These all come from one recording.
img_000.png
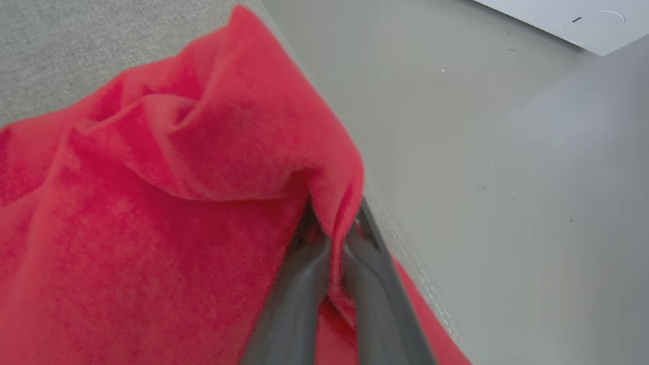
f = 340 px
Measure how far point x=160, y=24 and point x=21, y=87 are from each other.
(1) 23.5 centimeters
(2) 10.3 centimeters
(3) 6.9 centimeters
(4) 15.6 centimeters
3
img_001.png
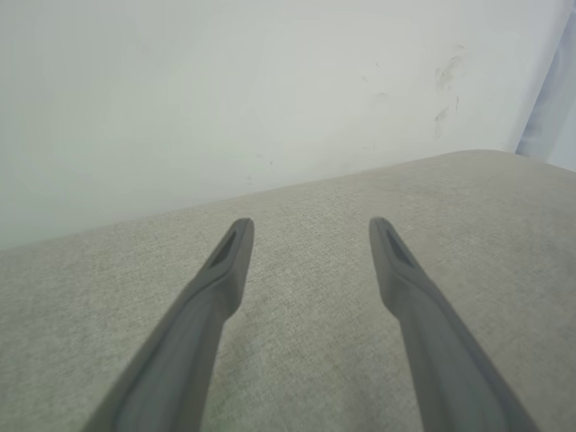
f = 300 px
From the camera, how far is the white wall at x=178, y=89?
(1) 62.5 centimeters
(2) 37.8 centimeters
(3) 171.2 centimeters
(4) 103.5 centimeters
2
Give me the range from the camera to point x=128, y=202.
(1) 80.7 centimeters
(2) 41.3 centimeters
2
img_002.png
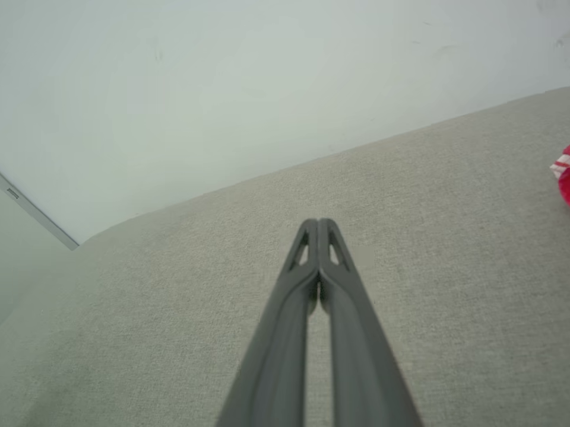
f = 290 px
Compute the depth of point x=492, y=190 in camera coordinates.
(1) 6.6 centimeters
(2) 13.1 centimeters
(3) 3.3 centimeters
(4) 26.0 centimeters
4
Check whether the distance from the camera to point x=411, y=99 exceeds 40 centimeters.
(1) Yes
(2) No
1
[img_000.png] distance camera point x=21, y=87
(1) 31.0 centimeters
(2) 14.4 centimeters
2
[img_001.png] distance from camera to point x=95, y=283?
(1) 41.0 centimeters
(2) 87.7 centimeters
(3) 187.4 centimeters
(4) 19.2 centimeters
4
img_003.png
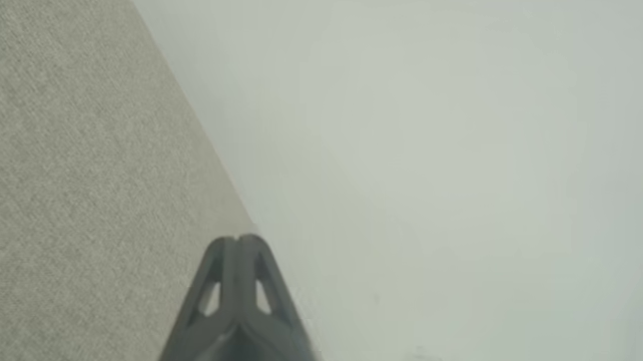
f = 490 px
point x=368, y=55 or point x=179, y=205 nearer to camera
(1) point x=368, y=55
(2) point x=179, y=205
2
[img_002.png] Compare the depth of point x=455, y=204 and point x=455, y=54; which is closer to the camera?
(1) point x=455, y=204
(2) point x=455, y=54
1
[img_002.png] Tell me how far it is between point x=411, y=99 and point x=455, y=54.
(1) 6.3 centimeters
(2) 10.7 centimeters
2
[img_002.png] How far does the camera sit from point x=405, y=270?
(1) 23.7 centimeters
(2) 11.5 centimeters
1
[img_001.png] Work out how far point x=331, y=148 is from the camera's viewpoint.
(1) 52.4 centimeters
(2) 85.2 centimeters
1
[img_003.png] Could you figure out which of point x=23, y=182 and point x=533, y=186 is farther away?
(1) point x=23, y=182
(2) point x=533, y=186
2
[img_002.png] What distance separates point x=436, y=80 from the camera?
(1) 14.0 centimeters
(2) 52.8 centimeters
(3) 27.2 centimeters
2
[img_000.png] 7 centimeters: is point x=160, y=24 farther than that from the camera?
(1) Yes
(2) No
1
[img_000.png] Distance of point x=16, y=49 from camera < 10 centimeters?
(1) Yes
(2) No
2
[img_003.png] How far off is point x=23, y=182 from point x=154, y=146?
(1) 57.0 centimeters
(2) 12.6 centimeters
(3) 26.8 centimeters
2
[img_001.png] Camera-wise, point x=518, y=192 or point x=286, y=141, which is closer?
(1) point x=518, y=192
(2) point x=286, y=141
1
